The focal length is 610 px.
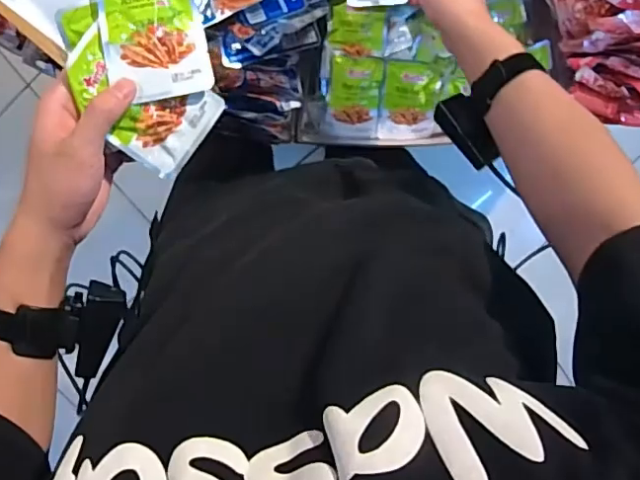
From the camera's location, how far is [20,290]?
1.197ft

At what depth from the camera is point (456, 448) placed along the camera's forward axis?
0.235 m

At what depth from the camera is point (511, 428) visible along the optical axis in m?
0.243

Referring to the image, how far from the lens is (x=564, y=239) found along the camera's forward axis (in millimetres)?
407

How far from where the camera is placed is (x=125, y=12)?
35.5cm

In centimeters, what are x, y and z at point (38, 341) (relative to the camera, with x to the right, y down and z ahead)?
(-18.9, 7.3, 38.0)

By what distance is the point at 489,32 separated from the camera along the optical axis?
0.472m

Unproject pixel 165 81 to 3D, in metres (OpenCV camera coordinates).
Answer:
(-0.099, -0.102, 0.376)

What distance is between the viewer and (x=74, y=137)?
1.149ft

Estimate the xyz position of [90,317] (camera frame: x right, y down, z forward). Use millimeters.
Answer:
(-160, 58, 408)

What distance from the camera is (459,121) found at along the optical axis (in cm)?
51.5

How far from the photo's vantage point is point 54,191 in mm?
358
